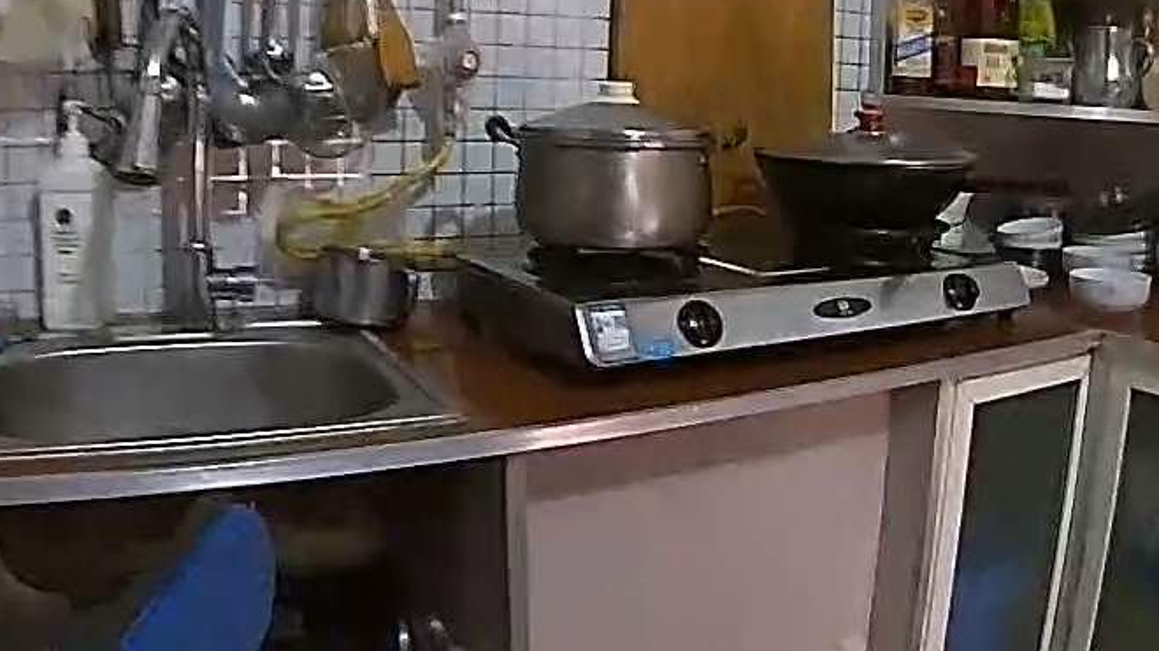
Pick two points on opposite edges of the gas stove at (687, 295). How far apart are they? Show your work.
True span ≈ 76.7 cm
Opposite edges: (464, 311), (1021, 273)
Span in the image = √((1021 − 464)² + (311 − 273)²) = 558 px
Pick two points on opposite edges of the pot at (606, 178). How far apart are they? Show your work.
True span ≈ 22.9 cm
Opposite edges: (518, 166), (708, 166)
Span in the image = 708 − 518 = 190 px
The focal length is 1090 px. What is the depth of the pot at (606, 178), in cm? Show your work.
Depth = focal length × true span / span in the image = 1090 × 22.9 / 190 = 131.4 cm
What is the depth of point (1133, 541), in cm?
148.5
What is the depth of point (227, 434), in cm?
89.2
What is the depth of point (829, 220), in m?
1.511
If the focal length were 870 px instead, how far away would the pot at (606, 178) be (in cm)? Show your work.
Depth = focal length × true span / span in the image = 870 × 22.9 / 190 = 104.9 cm
